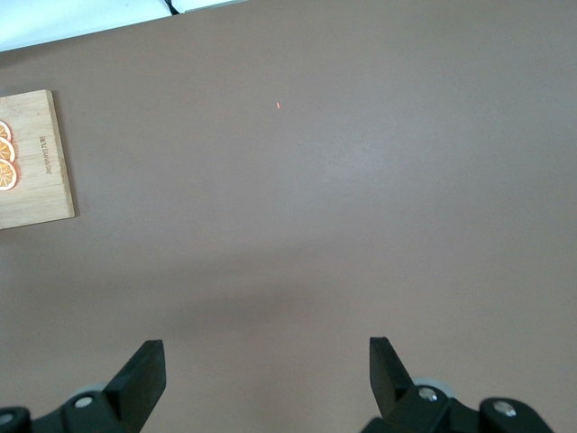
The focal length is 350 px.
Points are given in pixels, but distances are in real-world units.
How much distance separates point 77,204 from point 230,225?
0.974 feet

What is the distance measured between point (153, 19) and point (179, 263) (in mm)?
449

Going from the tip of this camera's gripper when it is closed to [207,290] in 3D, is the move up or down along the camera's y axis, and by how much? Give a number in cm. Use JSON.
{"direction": "down", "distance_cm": 7.7}

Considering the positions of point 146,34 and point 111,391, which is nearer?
point 111,391

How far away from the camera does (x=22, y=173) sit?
64.0cm

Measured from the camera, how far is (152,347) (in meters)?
0.152

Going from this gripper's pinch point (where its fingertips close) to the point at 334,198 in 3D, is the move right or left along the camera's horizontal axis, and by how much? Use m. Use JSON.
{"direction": "right", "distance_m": 0.088}

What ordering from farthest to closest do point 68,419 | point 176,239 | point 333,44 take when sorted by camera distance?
point 176,239, point 333,44, point 68,419

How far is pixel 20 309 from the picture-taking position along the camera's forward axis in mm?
682

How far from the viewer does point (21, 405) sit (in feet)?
2.282

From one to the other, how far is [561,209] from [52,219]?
91.7 cm

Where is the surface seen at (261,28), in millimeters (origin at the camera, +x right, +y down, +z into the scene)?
(-51, -337, 616)

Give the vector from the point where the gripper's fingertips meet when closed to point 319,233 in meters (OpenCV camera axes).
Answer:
(0.063, -0.032, 0.470)

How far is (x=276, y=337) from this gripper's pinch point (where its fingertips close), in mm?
516

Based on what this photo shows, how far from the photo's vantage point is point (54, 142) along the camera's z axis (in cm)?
63.9

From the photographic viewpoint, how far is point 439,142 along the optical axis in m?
0.610

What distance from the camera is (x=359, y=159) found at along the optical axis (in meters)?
0.621

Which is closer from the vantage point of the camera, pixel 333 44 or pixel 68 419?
pixel 68 419

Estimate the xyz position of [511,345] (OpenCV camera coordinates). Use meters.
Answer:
(0.399, 0.231, 0.625)

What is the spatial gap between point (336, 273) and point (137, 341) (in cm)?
40.6

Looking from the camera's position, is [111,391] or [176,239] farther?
[176,239]

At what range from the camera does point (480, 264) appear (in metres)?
0.619

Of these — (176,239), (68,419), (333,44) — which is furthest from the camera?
(176,239)

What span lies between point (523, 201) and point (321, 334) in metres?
0.430

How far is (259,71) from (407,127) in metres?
0.281

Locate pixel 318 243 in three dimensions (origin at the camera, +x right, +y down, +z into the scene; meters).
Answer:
(0.051, 0.046, 0.636)

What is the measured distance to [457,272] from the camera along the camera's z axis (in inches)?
24.51
